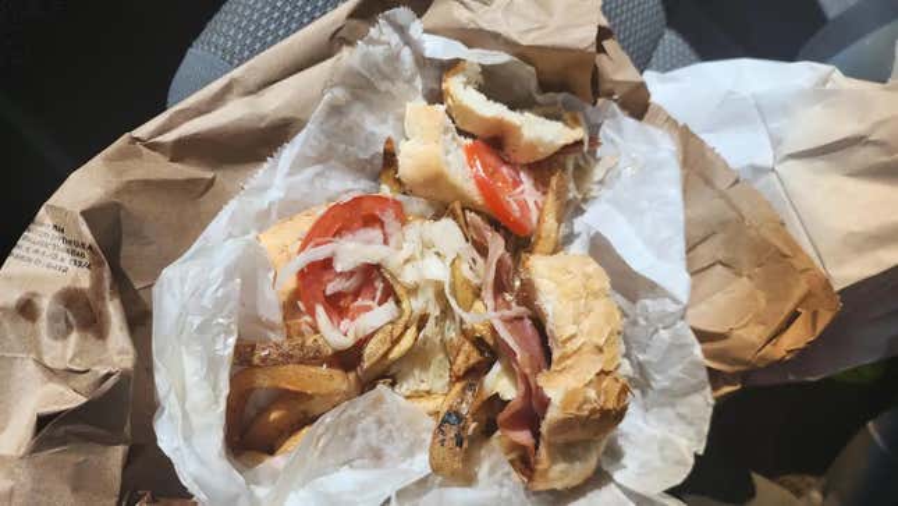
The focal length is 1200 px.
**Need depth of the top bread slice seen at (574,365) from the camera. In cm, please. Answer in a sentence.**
The depth is 53.1 centimetres.

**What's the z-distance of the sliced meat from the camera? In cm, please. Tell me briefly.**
Somewhere near 54.3 centimetres.

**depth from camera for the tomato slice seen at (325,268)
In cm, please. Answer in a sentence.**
It's about 55.2 centimetres away.

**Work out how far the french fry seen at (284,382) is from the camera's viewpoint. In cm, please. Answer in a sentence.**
The french fry seen at (284,382) sits about 53.2 centimetres away.

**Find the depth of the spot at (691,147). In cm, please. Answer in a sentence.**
It's about 60.6 centimetres away.

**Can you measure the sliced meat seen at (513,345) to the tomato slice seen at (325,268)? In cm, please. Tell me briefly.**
Approximately 9.3 centimetres.

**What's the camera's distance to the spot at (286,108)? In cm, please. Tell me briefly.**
About 56.7 centimetres.

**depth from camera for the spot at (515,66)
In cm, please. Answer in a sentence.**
It's about 59.1 centimetres away.

